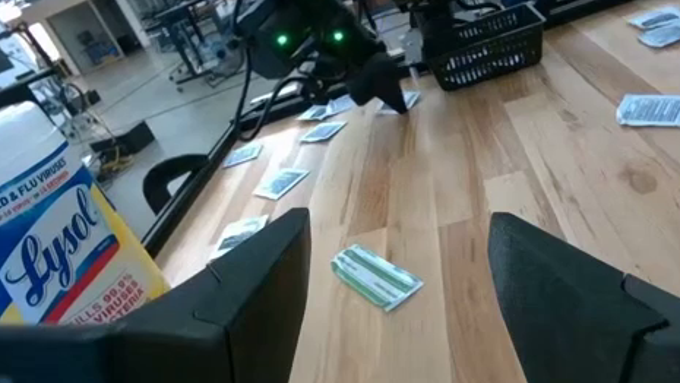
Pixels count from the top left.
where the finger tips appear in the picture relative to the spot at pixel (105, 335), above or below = above
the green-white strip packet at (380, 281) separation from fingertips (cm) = 26.2
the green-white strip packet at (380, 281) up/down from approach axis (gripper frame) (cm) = down: 15.8
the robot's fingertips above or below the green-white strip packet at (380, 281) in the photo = above
